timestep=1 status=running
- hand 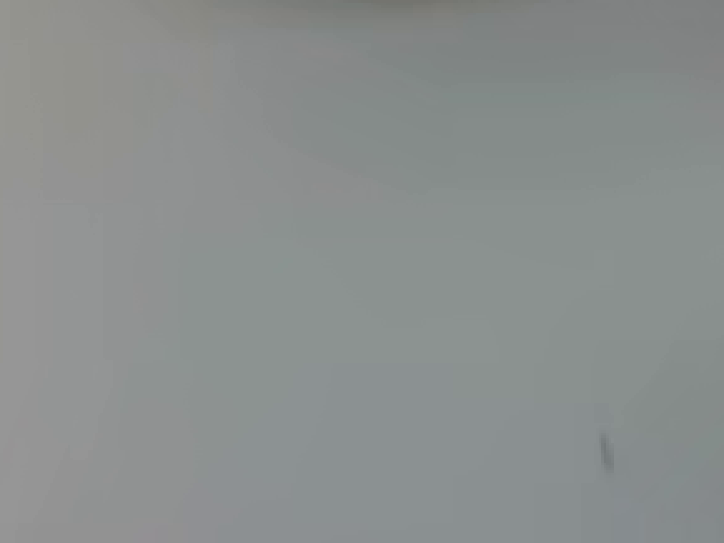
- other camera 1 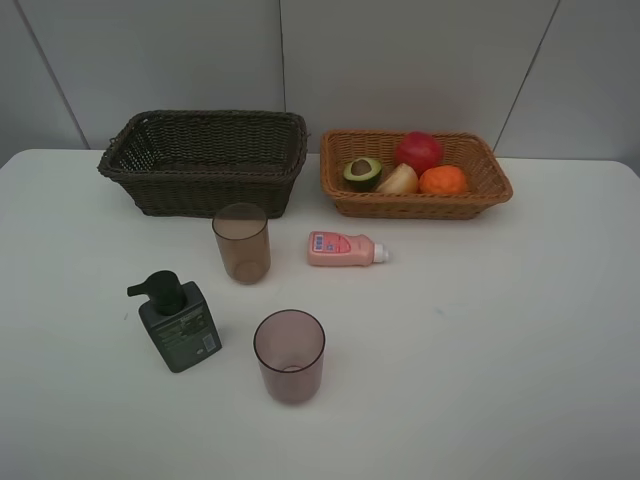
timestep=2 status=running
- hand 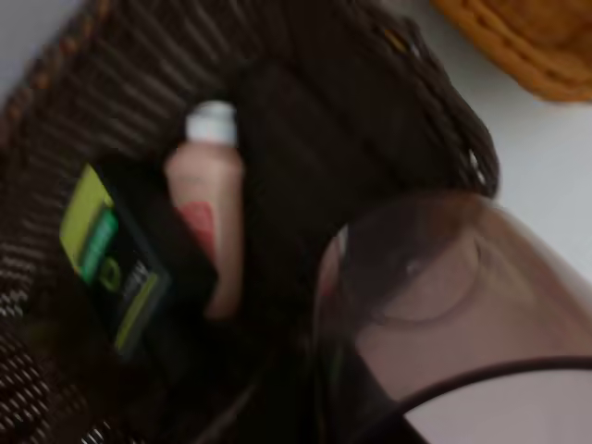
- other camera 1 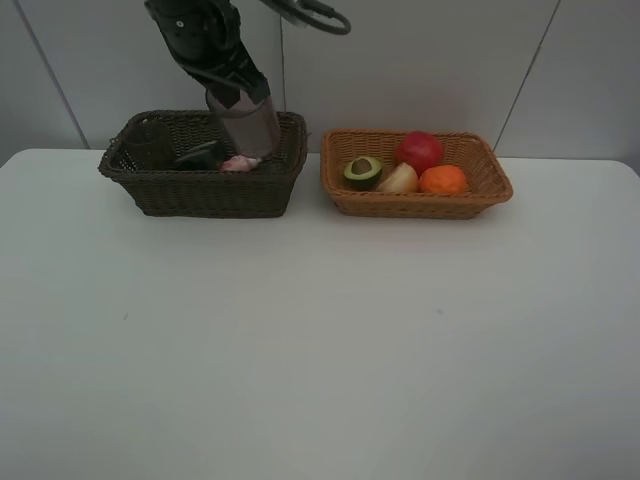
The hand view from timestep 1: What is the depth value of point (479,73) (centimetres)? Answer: 47.4 centimetres.
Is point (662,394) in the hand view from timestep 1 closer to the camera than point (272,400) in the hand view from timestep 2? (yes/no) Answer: No.
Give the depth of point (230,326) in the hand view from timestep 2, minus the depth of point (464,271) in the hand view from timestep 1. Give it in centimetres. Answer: -9.8 centimetres.
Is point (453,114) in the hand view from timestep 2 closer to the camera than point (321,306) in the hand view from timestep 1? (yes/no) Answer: Yes.
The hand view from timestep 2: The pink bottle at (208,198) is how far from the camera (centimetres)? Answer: 30.0 centimetres.
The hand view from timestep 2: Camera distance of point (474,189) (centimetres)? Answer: 22.1 centimetres.
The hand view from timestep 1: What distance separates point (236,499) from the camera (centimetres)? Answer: 38.5 centimetres.
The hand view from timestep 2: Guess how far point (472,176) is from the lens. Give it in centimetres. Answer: 21.7 centimetres.
